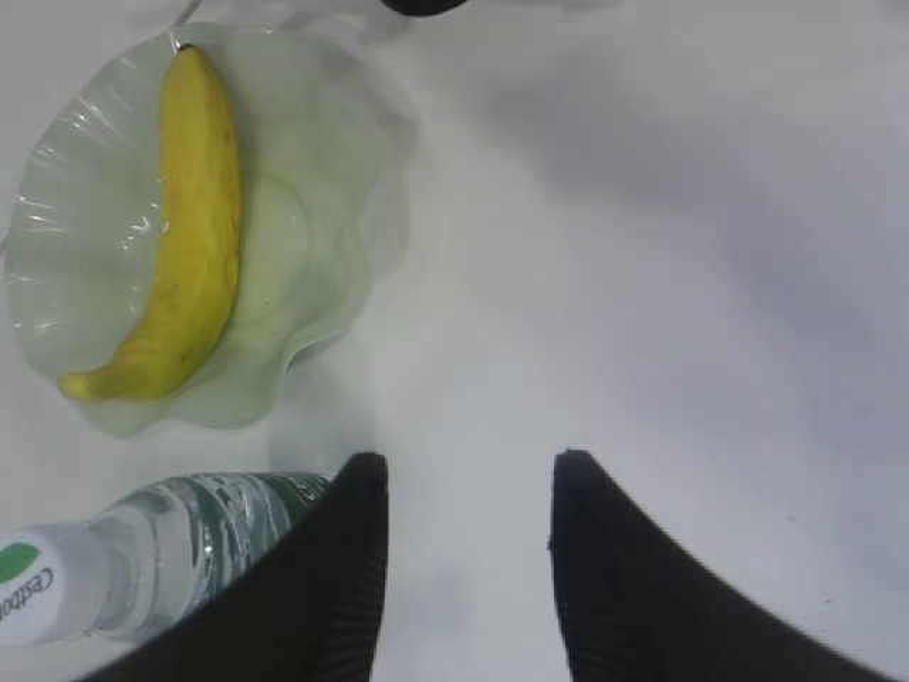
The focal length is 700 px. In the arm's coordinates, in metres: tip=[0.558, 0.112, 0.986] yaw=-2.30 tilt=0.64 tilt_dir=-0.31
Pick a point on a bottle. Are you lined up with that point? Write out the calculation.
Bottle: at (121, 574)
Where the gripper would land if lowered straight down: (595, 482)
Error right in the image ≈ -0.122 m
Error up in the image ≈ -0.026 m
Image right, in the arm's axes = (cos(yaw), sin(yaw)) = (cos(-2.30), sin(-2.30)) = (-0.666, -0.746)
Image up, in the arm's axes = (-sin(yaw), cos(yaw)) = (0.746, -0.666)
Move = error right · image right + error up · image up = -0.122 · (-0.666, -0.746) + (-0.026) · (0.746, -0.666) = (0.062, 0.108) m
Target = tip + move = (0.558, 0.112) + (0.062, 0.108) = (0.620, 0.220) m
Distance to move = √(0.062² + 0.108²) = 0.125 m
Lined up (within 0.02 m)? 0.125 ≥ 0.02, so no
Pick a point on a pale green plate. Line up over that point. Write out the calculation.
Pale green plate: at (87, 219)
Where the gripper would land if lowered straight down: (595, 482)
Error right in the image ≈ -0.275 m
Error up in the image ≈ 0.141 m
Image right, in the arm's axes = (cos(yaw), sin(yaw)) = (cos(-2.30), sin(-2.30)) = (-0.666, -0.746)
Image up, in the arm's axes = (-sin(yaw), cos(yaw)) = (0.746, -0.666)
Move = error right · image right + error up · image up = -0.275 · (-0.666, -0.746) + 0.141 · (0.746, -0.666) = (0.288, 0.111) m
Target = tip + move = (0.558, 0.112) + (0.288, 0.111) = (0.846, 0.223) m
Distance to move = √(0.288² + 0.111²) = 0.309 m
Lined up before the move (within 0.02 m)? 0.309 ≥ 0.02, so no
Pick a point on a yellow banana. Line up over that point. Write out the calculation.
Yellow banana: at (178, 330)
Where the gripper would land if lowered straight down: (595, 482)
Error right in the image ≈ -0.197 m
Error up in the image ≈ 0.071 m
Image right, in the arm's axes = (cos(yaw), sin(yaw)) = (cos(-2.30), sin(-2.30)) = (-0.666, -0.746)
Image up, in the arm's axes = (-sin(yaw), cos(yaw)) = (0.746, -0.666)
Move = error right · image right + error up · image up = -0.197 · (-0.666, -0.746) + 0.071 · (0.746, -0.666) = (0.184, 0.100) m
Target = tip + move = (0.558, 0.112) + (0.184, 0.100) = (0.742, 0.212) m
Distance to move = √(0.184² + 0.100²) = 0.209 m
Lined up before the move (within 0.02 m)? 0.209 ≥ 0.02, so no
